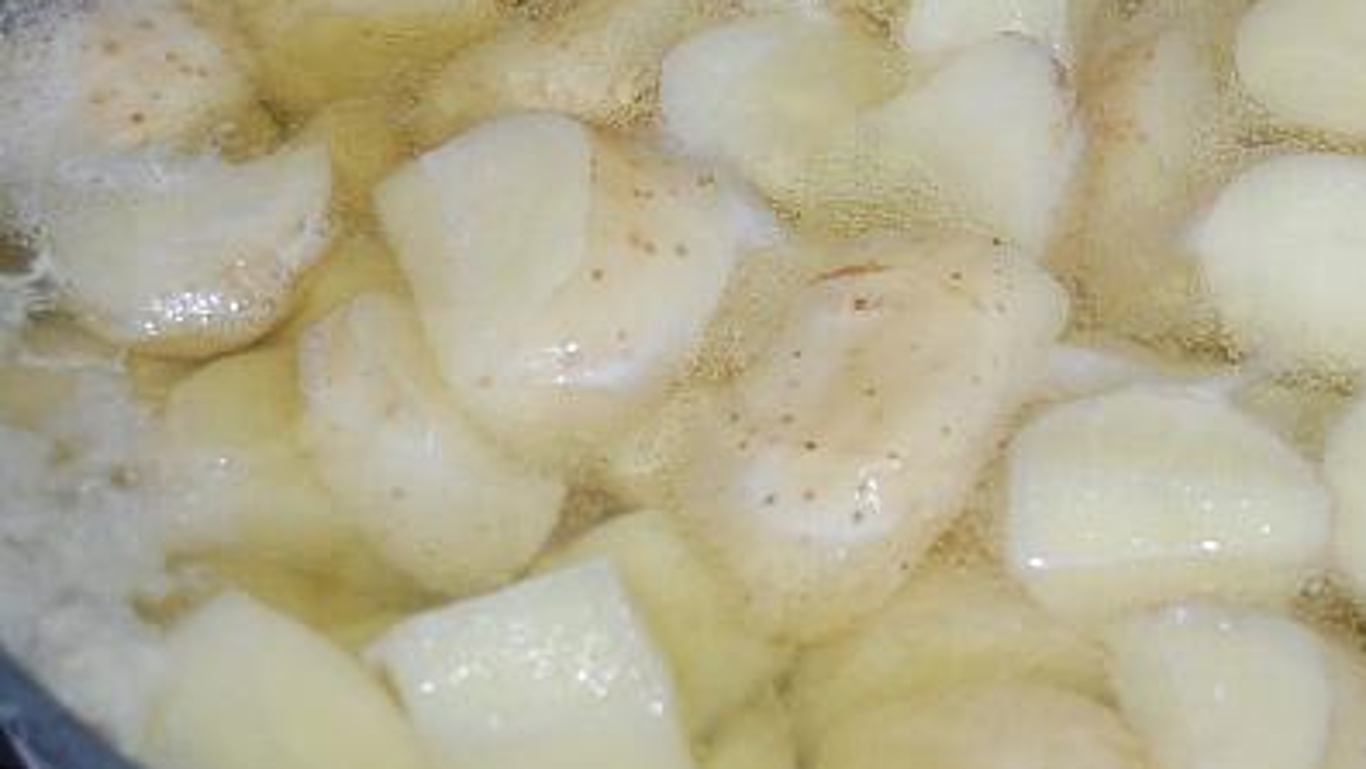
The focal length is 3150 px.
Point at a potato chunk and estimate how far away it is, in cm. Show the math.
Position in the image: (557, 274)
Endpoints: (388, 181), (695, 346)
Size in pixels = √((695 - 388)² + (346 - 181)²) = 349 px
Physical size ≈ 4.7 cm
Distance = focal length · physical size / size in pixels = 3150 · 4.7 / 349 = 42.4 cm
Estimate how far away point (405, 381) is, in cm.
41.9
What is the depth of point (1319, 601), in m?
0.413
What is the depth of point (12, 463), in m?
0.417
